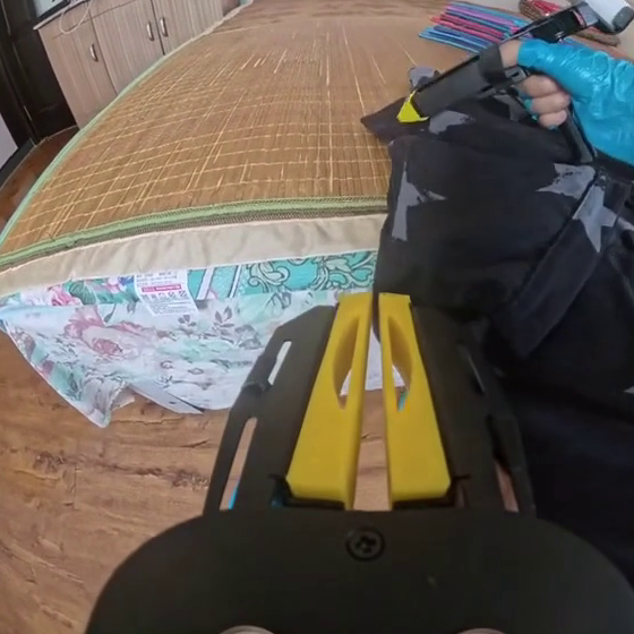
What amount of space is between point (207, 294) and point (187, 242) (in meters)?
0.060

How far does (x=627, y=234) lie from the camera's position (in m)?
0.238

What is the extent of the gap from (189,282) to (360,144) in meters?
0.283

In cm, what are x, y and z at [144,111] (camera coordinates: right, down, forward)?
(-40.6, -43.6, 57.2)

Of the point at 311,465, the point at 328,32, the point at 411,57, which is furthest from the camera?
the point at 328,32

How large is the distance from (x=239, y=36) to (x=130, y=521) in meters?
1.725

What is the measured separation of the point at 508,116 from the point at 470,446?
0.542 meters

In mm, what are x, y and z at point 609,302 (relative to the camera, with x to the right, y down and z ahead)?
(262, -8, 208)

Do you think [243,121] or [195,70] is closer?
[243,121]

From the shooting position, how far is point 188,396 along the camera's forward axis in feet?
1.895

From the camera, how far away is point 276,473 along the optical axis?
0.067m

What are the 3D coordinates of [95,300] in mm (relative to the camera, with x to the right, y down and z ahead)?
(-278, -15, 352)

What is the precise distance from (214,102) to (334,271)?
1.598 ft

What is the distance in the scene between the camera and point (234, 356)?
1.521 feet

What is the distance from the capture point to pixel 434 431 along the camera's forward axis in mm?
70

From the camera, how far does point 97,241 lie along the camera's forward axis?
351 millimetres

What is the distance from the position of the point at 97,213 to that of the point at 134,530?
3.261 ft

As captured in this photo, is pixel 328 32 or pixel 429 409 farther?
pixel 328 32

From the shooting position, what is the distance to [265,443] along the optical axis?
73 mm

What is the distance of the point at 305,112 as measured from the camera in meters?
0.457

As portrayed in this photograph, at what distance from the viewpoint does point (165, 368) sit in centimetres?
49.0

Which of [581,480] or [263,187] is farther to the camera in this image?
[263,187]

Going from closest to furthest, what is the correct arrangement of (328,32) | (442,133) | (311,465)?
(311,465)
(442,133)
(328,32)
